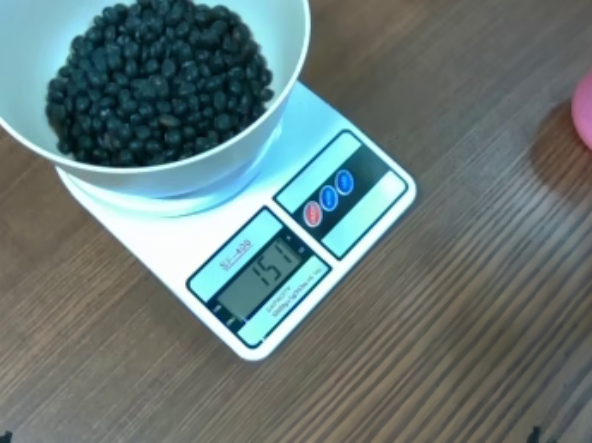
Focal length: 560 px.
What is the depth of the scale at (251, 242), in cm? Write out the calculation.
Physical span ~ 14.9 cm
Opposite edges: (155, 273), (321, 102)
Apparent span = sqrt((321 - 155)**2 + (273 - 102)**2) = 238 px
Depth = focal length * physical span / apparent span = 560 * 14.9 / 238 = 35.1 cm
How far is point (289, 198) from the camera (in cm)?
33.4
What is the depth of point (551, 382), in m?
0.327
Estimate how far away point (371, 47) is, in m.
0.395
